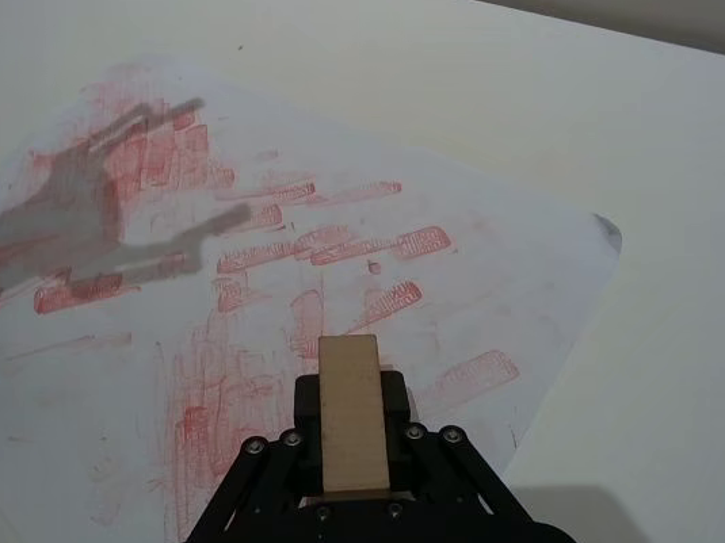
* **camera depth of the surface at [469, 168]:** 9 inches
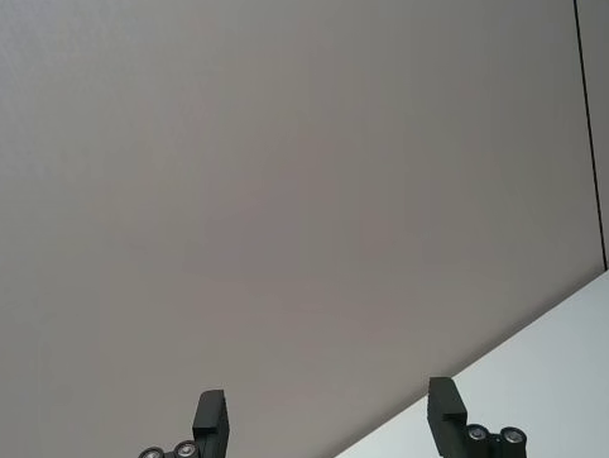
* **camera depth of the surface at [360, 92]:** 15 inches
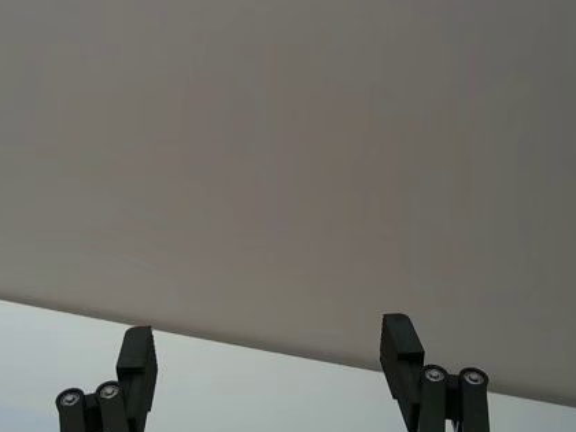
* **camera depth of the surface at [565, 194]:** 14 inches
